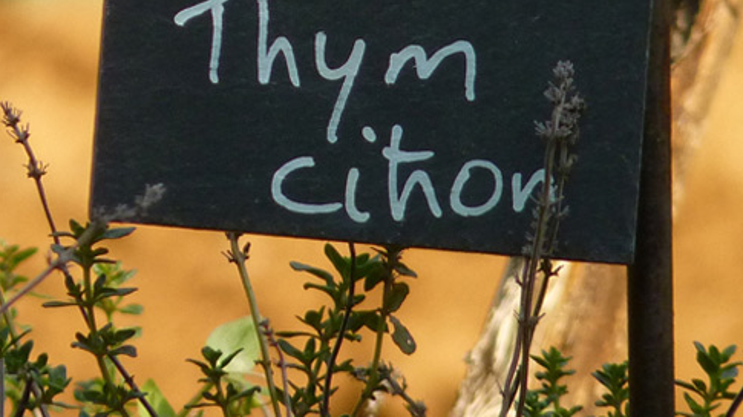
the black slate sign located at <366, 59> distance to camera: 13.4 in.
